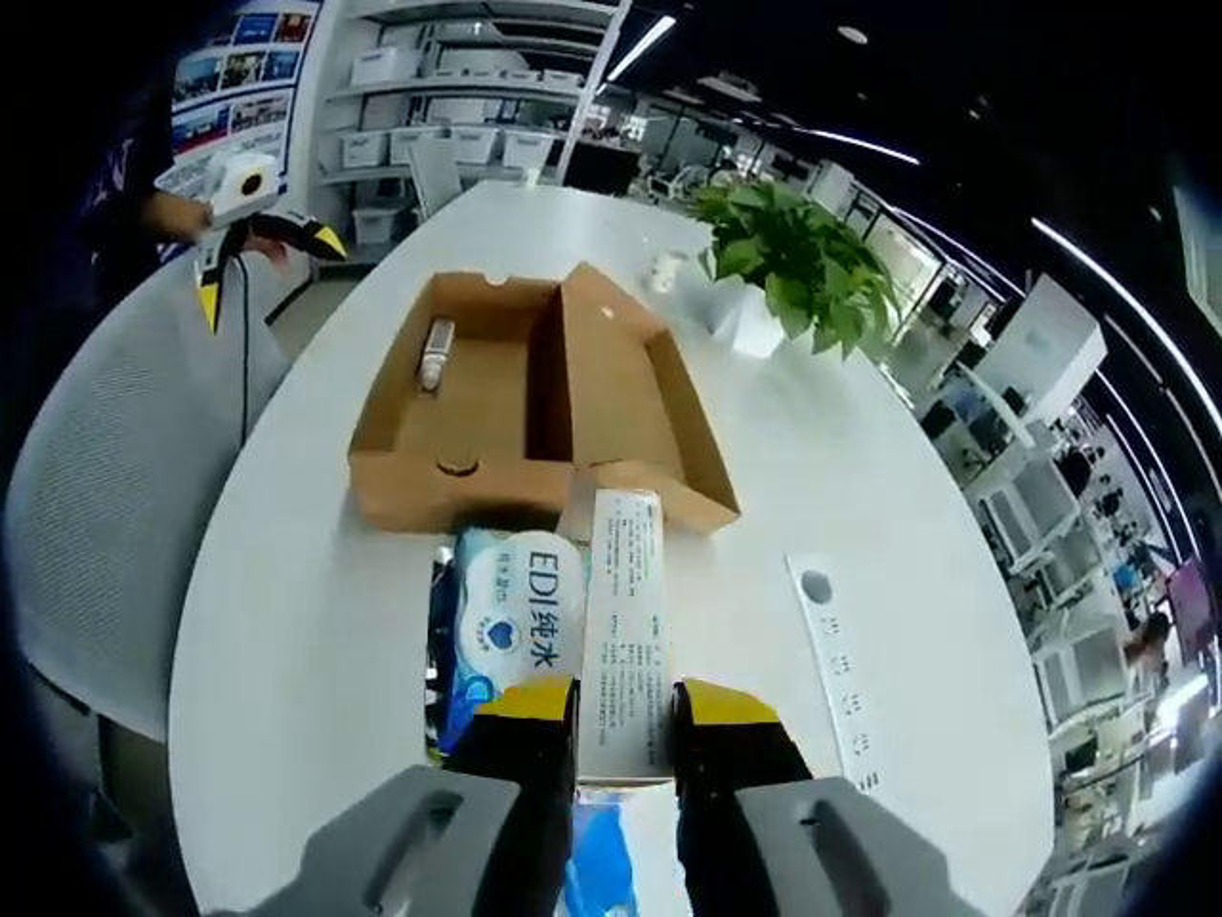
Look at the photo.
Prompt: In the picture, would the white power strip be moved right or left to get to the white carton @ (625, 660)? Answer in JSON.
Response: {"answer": "left"}

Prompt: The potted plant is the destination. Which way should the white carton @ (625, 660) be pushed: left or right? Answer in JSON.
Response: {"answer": "right"}

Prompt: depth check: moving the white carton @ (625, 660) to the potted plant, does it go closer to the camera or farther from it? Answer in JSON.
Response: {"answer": "farther"}

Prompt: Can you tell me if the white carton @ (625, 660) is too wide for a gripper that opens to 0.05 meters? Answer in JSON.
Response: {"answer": false}

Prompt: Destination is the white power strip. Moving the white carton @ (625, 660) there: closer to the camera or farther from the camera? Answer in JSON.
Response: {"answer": "farther"}

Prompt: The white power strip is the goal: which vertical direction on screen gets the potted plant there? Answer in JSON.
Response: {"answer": "down"}

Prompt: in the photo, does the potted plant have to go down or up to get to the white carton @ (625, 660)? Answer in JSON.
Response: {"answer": "down"}

